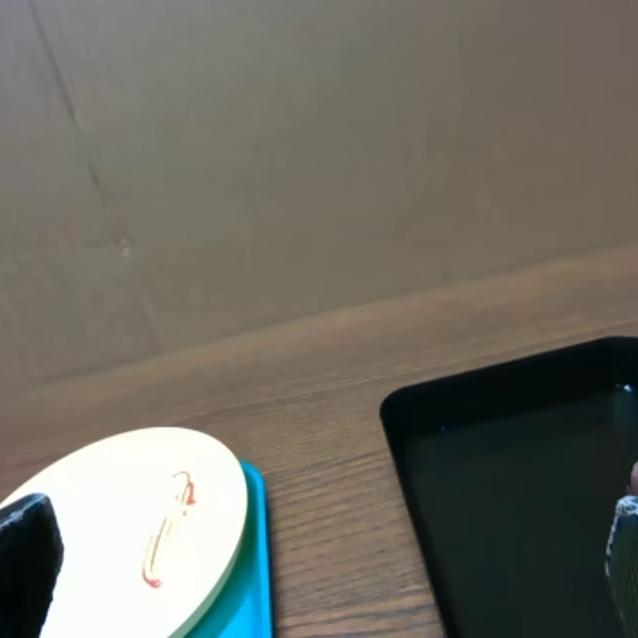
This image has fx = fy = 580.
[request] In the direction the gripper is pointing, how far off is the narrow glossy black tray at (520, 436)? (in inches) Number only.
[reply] 9.5
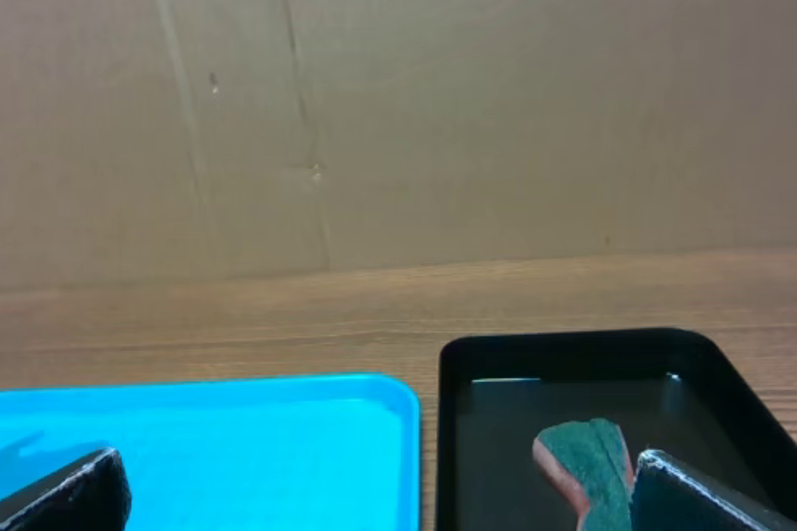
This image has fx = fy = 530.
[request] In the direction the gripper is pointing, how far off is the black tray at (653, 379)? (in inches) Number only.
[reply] 9.8
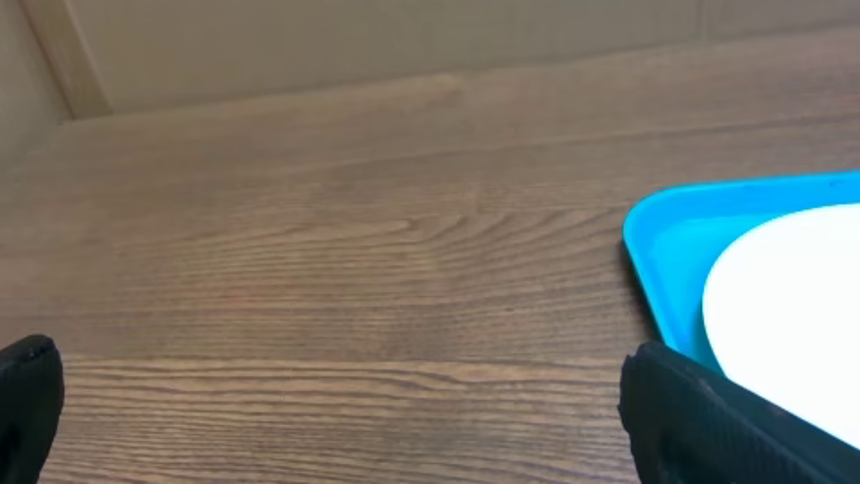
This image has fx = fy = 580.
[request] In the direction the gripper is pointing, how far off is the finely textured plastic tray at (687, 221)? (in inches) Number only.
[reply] 8.6
